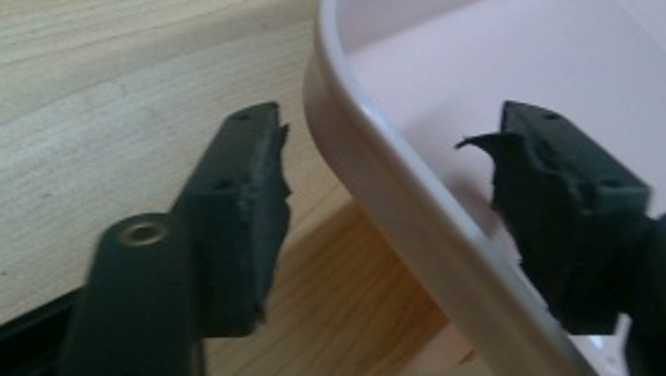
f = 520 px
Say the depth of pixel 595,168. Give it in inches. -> 3.1 inches
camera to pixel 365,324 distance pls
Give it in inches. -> 7.1 inches
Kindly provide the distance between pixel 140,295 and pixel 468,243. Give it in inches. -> 1.7 inches
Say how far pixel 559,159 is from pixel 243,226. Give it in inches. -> 2.0 inches
